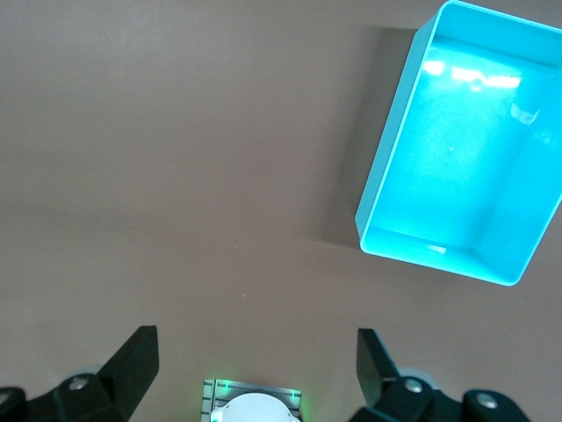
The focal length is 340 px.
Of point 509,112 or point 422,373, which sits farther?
point 422,373

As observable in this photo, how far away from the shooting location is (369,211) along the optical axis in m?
0.474

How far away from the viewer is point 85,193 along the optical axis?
0.558 m

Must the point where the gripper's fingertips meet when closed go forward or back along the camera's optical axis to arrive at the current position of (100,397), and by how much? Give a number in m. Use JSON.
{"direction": "back", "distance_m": 0.063}

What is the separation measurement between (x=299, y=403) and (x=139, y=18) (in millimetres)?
733

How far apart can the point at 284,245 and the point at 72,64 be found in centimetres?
42.8

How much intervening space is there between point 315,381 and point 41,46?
2.402 feet

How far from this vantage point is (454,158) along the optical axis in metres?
0.536

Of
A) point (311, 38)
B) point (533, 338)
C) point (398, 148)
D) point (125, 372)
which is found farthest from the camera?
point (533, 338)

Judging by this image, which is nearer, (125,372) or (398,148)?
(125,372)

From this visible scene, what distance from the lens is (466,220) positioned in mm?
566

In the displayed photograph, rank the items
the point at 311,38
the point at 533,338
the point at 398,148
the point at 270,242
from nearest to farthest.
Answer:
the point at 311,38 < the point at 398,148 < the point at 270,242 < the point at 533,338

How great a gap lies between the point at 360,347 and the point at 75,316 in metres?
0.657

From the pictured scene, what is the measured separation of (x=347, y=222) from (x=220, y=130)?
253mm

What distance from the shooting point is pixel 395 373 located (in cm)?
11.6

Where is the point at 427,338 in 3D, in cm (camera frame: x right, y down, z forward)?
(27.1, 23.8, 63.5)

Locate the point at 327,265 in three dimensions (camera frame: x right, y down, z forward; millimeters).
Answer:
(78, 91, 592)

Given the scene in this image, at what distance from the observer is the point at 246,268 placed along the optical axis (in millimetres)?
595

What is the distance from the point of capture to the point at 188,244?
1.913 ft

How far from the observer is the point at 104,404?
0.311ft

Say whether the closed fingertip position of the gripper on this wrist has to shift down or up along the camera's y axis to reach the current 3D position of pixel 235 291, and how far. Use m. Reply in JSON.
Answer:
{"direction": "down", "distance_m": 0.082}

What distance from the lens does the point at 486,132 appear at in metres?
0.523

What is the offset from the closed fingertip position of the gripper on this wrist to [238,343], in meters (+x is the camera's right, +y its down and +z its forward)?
(-0.074, 0.188, 0.478)

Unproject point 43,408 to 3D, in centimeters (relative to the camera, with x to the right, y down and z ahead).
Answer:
(-7.1, 5.8, 10.1)

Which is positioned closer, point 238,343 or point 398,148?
point 398,148

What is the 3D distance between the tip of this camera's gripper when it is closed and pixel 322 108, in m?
0.420

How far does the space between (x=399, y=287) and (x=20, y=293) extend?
2.255 ft
